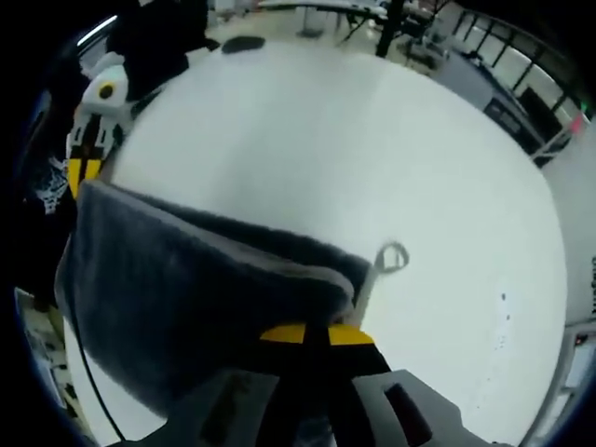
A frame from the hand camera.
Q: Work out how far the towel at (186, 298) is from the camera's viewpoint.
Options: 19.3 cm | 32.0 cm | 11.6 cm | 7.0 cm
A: 11.6 cm
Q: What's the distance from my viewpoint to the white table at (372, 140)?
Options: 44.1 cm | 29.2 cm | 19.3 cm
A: 19.3 cm
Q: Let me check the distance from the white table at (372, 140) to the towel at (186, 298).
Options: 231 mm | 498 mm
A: 231 mm
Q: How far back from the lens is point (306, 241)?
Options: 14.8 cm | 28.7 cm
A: 14.8 cm
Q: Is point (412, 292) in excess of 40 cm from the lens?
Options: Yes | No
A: No
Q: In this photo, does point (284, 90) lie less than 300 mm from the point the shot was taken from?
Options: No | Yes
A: Yes
